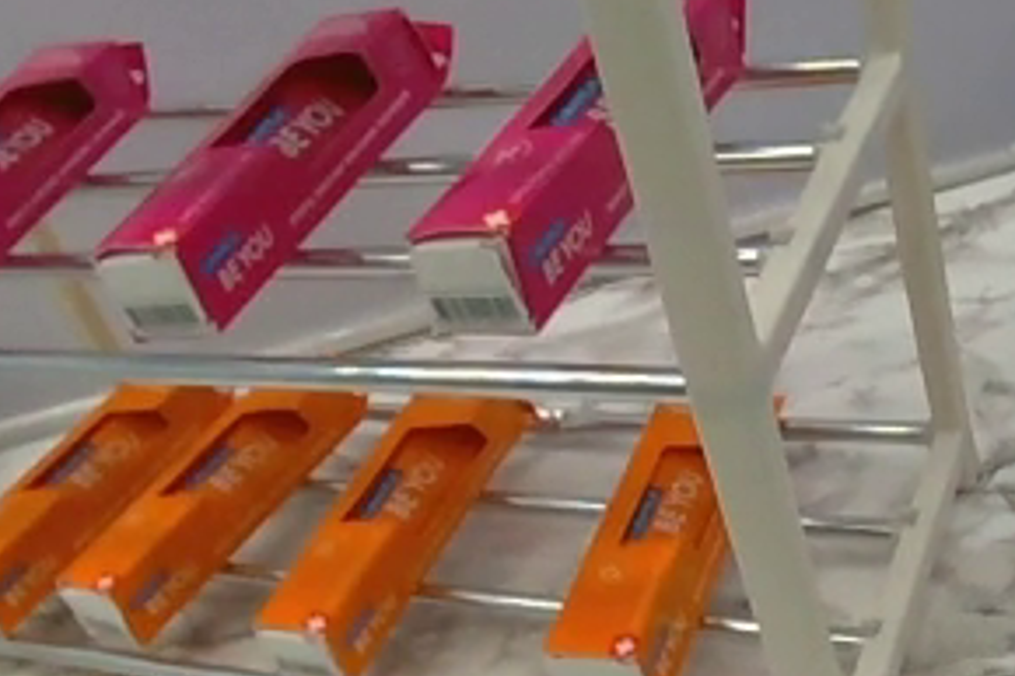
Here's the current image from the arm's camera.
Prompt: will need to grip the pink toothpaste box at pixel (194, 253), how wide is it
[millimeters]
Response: Approximately 45 millimeters.

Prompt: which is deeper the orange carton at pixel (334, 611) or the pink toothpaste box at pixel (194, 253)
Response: That's the orange carton.

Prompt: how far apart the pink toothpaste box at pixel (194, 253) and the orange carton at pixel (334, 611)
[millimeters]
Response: It comes to 161 millimeters.

